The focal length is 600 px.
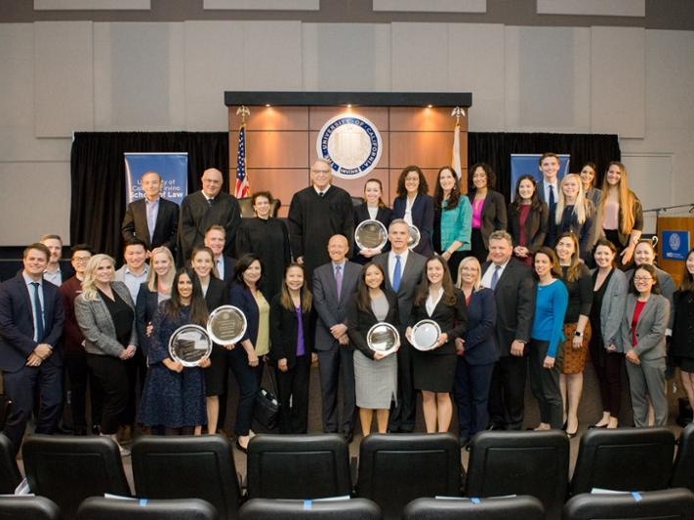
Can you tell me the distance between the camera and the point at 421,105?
9.00m

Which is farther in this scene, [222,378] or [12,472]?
[222,378]

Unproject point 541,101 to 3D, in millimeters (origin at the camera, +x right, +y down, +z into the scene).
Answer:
(3305, -2690, 10156)

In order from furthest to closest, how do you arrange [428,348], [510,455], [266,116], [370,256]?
[266,116]
[370,256]
[428,348]
[510,455]

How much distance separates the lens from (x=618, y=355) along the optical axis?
478cm

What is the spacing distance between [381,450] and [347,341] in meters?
1.85

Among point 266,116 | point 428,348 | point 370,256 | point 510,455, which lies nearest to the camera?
point 510,455

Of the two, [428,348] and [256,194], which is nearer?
[428,348]

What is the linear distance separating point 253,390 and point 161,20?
7746 millimetres

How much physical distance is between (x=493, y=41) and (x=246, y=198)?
197 inches

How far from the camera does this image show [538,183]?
19.5 feet

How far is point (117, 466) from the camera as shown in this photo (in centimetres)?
267

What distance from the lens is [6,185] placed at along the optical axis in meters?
10.1

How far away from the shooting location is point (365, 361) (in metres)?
4.43

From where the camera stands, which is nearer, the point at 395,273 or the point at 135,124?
the point at 395,273

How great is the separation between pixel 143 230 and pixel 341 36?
224 inches

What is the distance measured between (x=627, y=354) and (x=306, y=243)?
2839 millimetres

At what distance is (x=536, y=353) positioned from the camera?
4547 millimetres

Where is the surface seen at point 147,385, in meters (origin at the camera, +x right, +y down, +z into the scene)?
(-1.36, 0.86, 4.13)

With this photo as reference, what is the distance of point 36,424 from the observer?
14.5ft

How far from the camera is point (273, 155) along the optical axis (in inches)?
358

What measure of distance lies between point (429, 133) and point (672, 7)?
16.8ft

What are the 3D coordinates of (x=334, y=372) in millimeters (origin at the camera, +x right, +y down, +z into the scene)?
(-97, 864, 4628)
